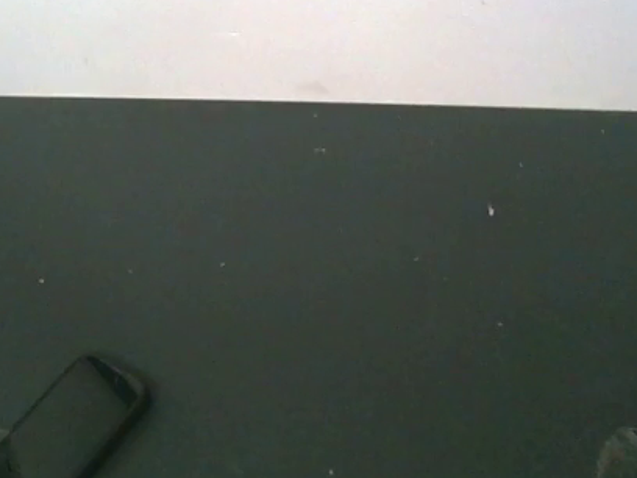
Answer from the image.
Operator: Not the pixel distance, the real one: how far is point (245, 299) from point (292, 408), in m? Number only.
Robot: 0.107
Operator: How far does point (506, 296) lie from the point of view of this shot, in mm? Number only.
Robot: 448
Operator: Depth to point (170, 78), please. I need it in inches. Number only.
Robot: 27.3
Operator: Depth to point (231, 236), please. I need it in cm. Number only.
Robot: 53.9
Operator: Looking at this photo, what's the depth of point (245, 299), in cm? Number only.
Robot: 48.8
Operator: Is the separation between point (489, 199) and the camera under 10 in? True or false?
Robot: False
